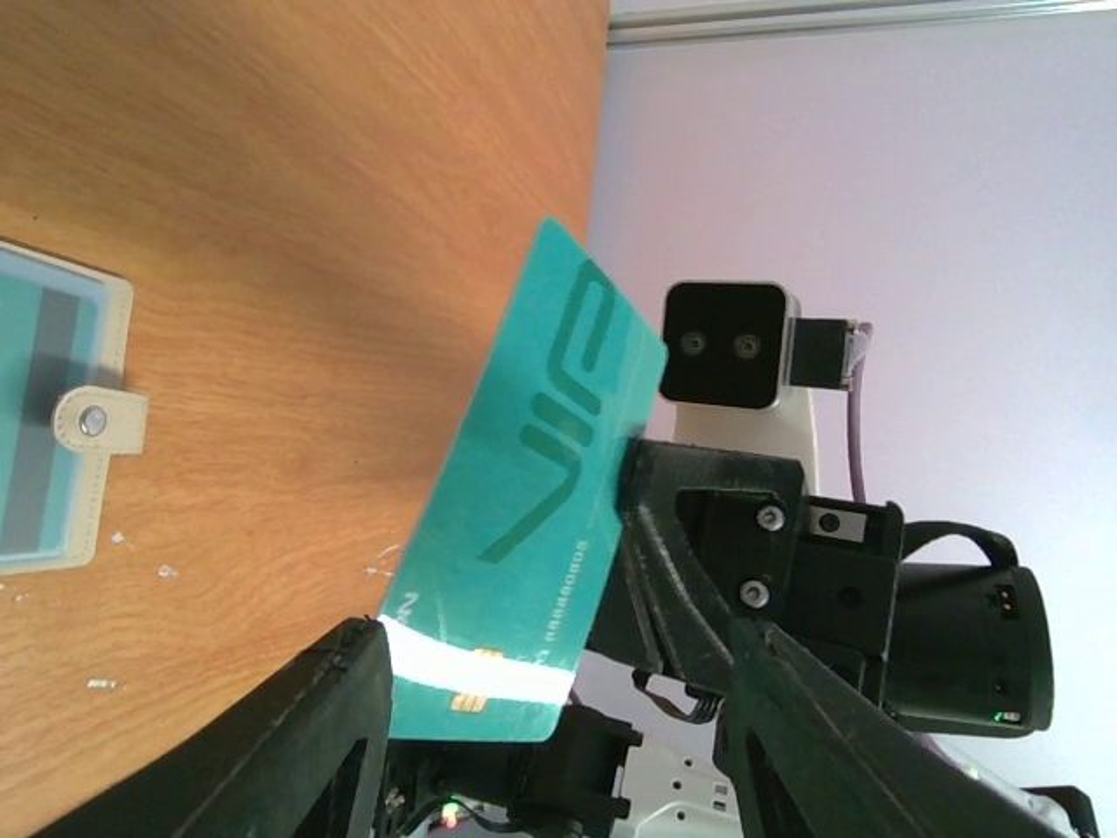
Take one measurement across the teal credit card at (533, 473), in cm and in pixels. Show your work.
Actual size ≈ 8.5 cm
Edge pixels: (446, 738), (601, 271)
Apparent size = √((601 − 446)² + (738 − 271)²) = 492 px
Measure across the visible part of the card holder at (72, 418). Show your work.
Actual size ≈ 10.4 cm
Edge pixels: (74, 264), (74, 566)
Apparent size = 566 − 264 = 302 px
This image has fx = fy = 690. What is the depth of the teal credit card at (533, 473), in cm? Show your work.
Distance = focal length × actual size ÷ apparent size = 690 × 8.5 ÷ 492 = 11.9 cm
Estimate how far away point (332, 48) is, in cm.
34.9
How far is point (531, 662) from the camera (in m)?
0.124
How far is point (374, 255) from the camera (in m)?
0.400
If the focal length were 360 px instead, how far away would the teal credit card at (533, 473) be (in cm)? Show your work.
Distance = focal length × actual size ÷ apparent size = 360 × 8.5 ÷ 492 = 6.2 cm
